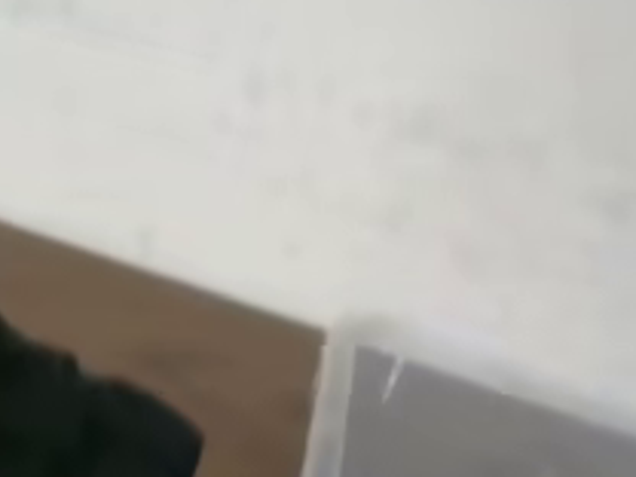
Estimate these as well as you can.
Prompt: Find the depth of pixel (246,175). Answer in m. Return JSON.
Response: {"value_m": 0.628}

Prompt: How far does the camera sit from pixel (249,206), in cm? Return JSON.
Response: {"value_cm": 63.5}

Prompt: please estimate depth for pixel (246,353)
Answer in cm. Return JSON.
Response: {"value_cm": 59.2}

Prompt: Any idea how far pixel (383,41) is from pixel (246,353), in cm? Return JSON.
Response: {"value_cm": 19.7}

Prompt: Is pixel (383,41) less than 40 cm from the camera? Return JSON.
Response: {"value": false}

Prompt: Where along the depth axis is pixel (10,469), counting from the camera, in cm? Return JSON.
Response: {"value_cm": 35.5}

